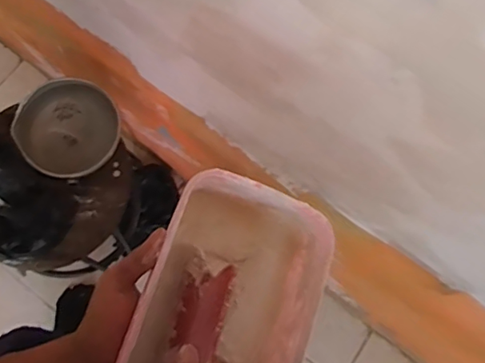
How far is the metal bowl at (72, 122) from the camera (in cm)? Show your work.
Edge pixels: (10, 128), (120, 128)
Physical size ≈ 20.3 cm
Size in pixels = 120 - 10 = 110 px
Focal length ≈ 520 px
Distance from the camera = focal length × physical size / size in pixels = 520 × 20.3 / 110 = 96.0 cm
